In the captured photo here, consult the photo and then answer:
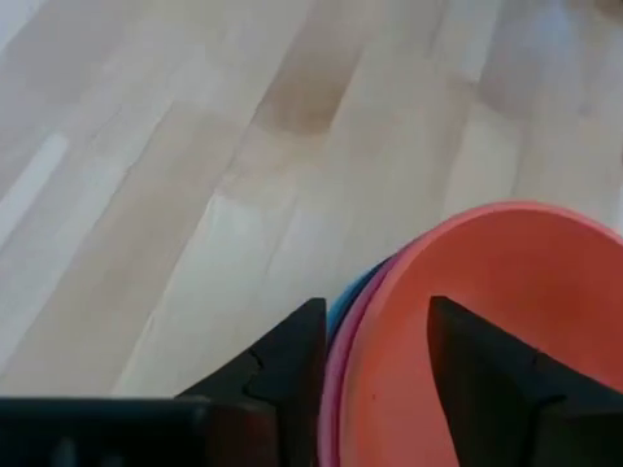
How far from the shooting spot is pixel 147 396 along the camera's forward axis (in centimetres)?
21.8

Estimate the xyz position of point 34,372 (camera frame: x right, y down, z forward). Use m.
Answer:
(-0.135, 0.068, 0.210)

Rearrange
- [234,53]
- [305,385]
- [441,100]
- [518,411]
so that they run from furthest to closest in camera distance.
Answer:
[441,100] → [234,53] → [305,385] → [518,411]

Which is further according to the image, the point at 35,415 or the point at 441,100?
the point at 441,100

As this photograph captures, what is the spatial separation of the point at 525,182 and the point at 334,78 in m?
0.167

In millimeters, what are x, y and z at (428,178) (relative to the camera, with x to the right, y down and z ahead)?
(85, -40, 299)

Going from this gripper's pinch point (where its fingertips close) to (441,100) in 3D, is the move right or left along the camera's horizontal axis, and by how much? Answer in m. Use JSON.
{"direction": "right", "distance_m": 0.087}

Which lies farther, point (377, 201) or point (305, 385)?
point (377, 201)

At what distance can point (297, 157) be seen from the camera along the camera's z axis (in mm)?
281

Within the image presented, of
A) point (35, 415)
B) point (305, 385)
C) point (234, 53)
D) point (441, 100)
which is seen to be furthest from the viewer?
point (441, 100)

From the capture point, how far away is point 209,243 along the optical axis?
0.249 metres

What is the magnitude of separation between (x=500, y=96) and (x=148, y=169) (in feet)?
0.915

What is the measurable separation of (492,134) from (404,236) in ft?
0.406

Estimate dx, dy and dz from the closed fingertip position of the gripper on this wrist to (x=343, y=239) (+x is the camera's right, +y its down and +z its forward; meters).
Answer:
(0.005, -0.016, 0.160)

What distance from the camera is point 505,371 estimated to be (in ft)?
0.208

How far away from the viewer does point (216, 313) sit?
23.8 centimetres

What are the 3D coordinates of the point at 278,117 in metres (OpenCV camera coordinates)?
(-0.022, -0.079, 0.287)

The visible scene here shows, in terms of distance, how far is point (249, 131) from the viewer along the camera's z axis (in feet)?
0.914

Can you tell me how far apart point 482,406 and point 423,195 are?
236mm

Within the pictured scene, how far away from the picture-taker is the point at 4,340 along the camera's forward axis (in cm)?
21.2

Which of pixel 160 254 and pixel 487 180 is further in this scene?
pixel 487 180

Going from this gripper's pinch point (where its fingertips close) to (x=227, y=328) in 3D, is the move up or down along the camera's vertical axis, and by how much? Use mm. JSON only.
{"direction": "down", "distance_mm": 33}

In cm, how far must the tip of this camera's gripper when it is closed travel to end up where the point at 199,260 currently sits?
15.8

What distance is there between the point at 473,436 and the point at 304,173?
0.220m

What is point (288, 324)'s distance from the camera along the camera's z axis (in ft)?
0.276

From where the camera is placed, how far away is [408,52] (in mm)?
333

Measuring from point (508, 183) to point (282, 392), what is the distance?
0.303 metres
